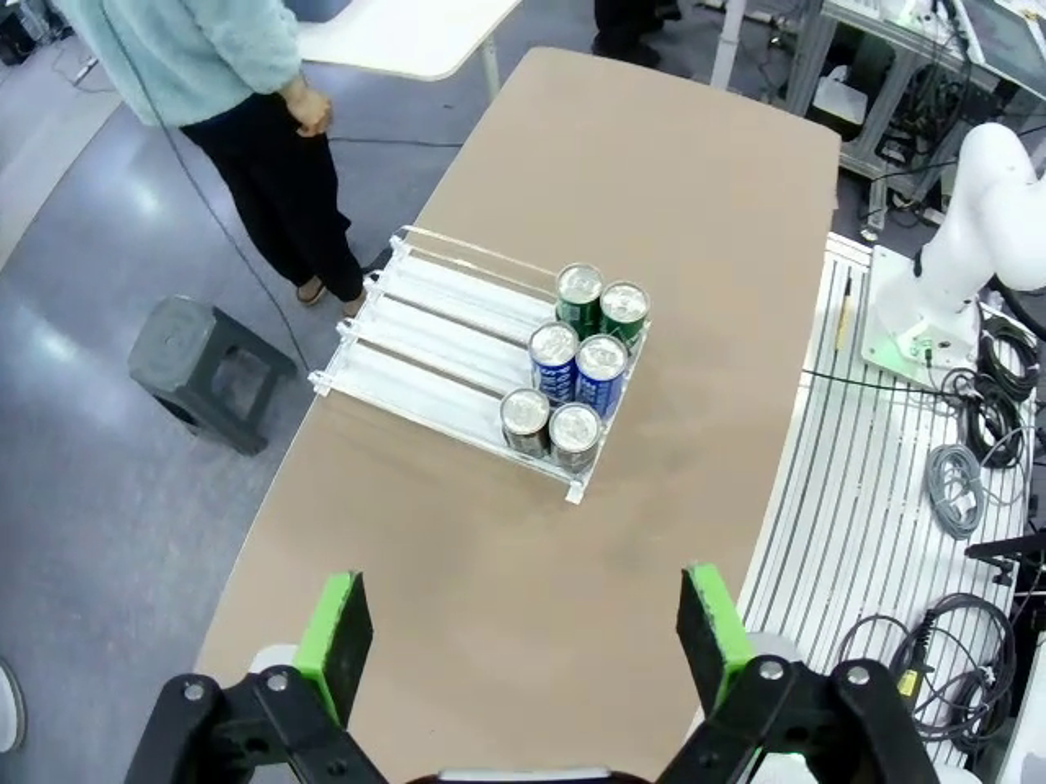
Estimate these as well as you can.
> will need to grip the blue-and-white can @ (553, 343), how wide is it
Around 4.6 centimeters across.
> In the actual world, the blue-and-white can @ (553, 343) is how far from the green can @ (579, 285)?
About 7.7 centimeters, straight-line.
